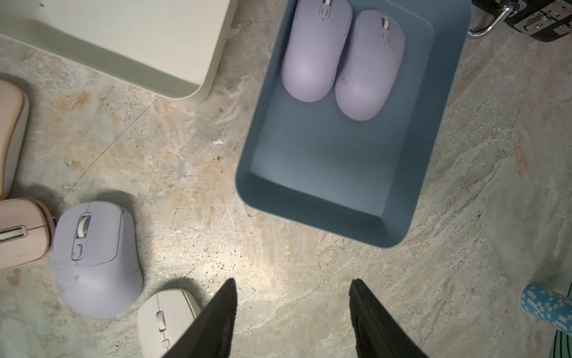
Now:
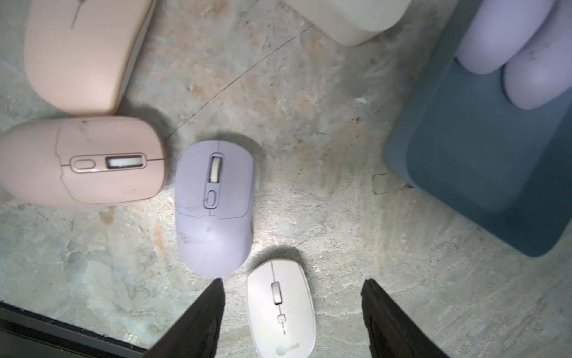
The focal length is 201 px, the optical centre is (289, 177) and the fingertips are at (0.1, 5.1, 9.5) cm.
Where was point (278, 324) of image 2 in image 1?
[164, 349]
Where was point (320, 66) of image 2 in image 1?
[176, 123]
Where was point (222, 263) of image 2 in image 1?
[100, 304]
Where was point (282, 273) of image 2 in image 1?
[166, 302]
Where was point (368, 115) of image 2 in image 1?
[227, 152]
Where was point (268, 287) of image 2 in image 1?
[154, 317]
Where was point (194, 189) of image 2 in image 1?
[65, 246]
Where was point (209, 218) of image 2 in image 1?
[77, 268]
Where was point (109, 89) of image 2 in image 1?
out of view
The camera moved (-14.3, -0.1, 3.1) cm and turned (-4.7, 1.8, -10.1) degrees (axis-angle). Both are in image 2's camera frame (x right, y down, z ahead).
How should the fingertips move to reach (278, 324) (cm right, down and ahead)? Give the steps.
In image 1: (164, 349)
Lens distortion: small
Without the rotation = (164, 349) rotated by (4.7, -1.8, 10.1) degrees = (137, 302)
Shift in x = 137 - 278 = -141 px
Pixels from centre = 137 - 289 = -152 px
Depth = (focal length · move right - pixels from centre · move ahead) / shift = (201 · (-14.3) - (-152) · 3.1) / (-141) = (-2874.3 - (-471.2)) / (-141) = -2403.1 / (-141) = 17.0 cm
Right of the camera ≈ -0.9 cm
Down from the camera ≈ 11.6 cm
From the fingertips = (right, down, depth) - fingertips = (-0.9, 11.6, 17.0) - (0.1, 5.1, 9.5) = (-1.0, 6.5, 7.5) cm
If I closed now, would that point be between the fingertips? no
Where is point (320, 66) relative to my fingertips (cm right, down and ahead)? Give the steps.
In image 1: (176, 123)
Lens distortion: small
Without the rotation = (176, 123) rotated by (4.7, -1.8, 10.1) degrees = (177, 83)
Shift in x = 177 - 320 = -143 px
Pixels from centre = 177 - 289 = -112 px
Depth = (focal length · move right - pixels from centre · move ahead) / shift = (201 · (-14.3) - (-112) · 3.1) / (-143) = (-2874.3 - (-347.2)) / (-143) = -2527.1 / (-143) = 17.7 cm
Right of the camera ≈ 2.7 cm
Down from the camera ≈ -9.2 cm
From the fingertips = (right, down, depth) - fingertips = (2.7, -9.2, 17.7) - (0.1, 5.1, 9.5) = (2.6, -14.3, 8.2) cm
If I closed now, would that point be between the fingertips? no
